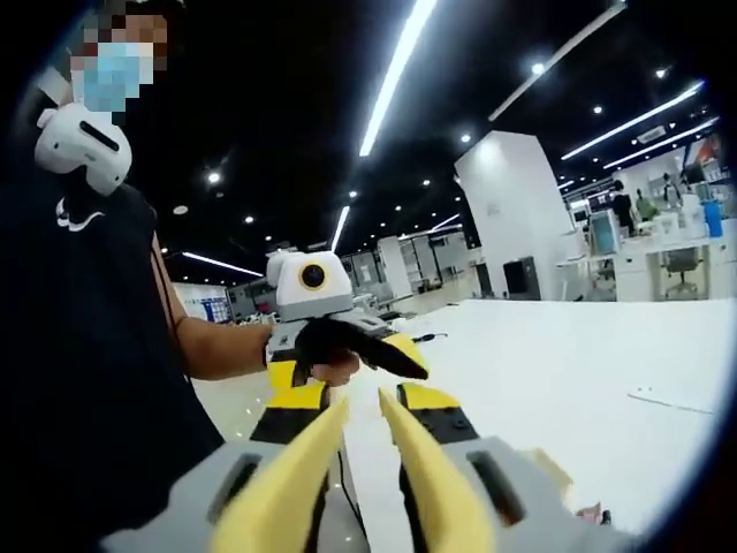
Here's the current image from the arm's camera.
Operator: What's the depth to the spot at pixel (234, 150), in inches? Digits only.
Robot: 85.6
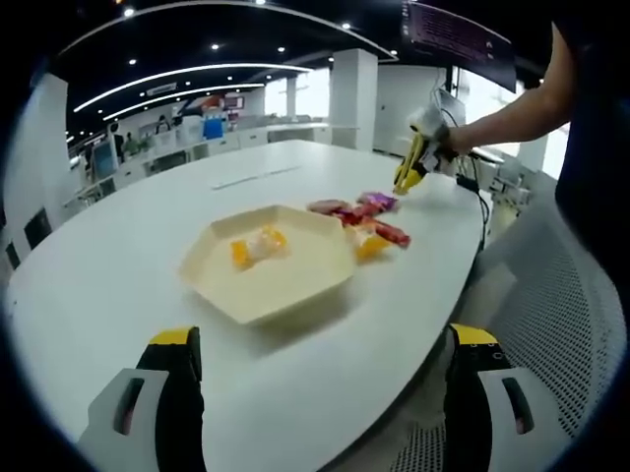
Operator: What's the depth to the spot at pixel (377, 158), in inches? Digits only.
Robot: 33.4
